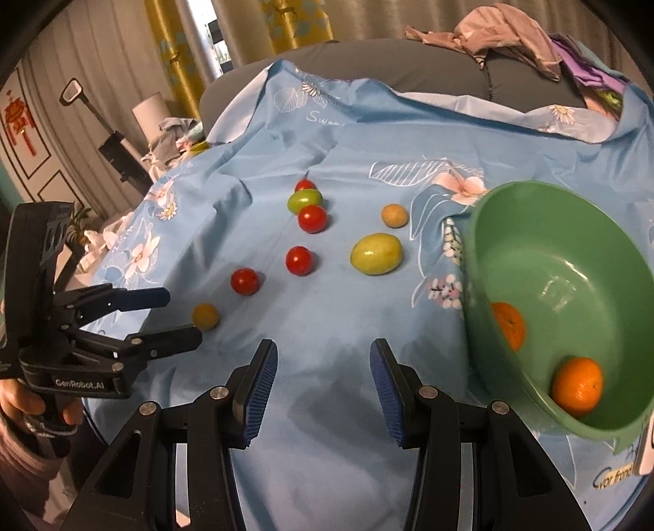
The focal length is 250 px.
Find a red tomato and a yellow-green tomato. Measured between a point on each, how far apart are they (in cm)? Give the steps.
Red tomato: pixel (312, 218), depth ≈ 25.9 cm
Yellow-green tomato: pixel (378, 253), depth ≈ 20.6 cm
Offset in the image plane ≈ 7.2 cm
Depth offset = 25.9 - 20.6 = 5.3 cm
Straight-line distance = √(offset in the image plane² + depth offset²) = √(7.2² + 5.3²) = 8.9 cm
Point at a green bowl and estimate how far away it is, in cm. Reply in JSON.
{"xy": [525, 233], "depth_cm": 17.6}
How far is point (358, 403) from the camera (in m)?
0.136
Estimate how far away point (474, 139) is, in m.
0.339
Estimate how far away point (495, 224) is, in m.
0.164
